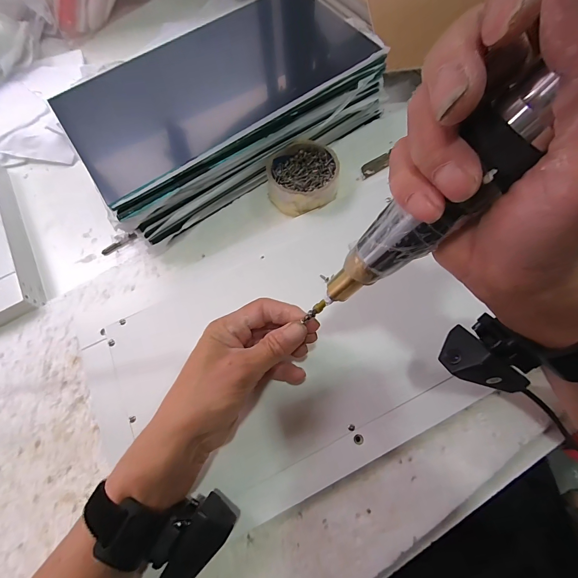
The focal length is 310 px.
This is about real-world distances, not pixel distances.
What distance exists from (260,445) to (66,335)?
9.60 inches

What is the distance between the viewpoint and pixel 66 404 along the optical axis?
12.51 inches

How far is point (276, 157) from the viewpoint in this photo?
0.38 meters

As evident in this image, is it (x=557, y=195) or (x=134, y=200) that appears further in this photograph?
(x=134, y=200)

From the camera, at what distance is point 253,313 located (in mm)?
262

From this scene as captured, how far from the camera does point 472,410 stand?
0.991 ft

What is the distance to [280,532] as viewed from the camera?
0.884ft

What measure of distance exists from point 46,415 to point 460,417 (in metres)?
0.41

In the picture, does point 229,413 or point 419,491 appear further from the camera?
point 419,491

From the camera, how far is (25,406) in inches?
12.59

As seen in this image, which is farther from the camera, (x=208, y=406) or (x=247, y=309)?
(x=247, y=309)

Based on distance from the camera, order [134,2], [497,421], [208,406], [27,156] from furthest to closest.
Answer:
[134,2], [27,156], [497,421], [208,406]

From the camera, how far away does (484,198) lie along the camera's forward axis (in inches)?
5.23

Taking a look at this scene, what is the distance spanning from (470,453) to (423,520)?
72mm

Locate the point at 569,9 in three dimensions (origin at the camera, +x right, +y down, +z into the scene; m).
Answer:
(0.074, -0.073, 0.082)

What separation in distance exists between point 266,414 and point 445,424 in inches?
6.63

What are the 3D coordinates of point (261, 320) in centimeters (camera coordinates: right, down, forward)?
(-2.3, 2.7, 26.5)

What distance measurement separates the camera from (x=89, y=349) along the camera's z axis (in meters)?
0.33

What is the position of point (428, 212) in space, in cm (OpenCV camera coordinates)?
(6.0, -3.3, 13.5)

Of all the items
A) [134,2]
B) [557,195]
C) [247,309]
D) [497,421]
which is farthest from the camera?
[134,2]

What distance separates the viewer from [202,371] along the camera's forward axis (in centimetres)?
23.2

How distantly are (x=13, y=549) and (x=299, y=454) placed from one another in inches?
10.45

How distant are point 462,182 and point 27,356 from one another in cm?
42.5
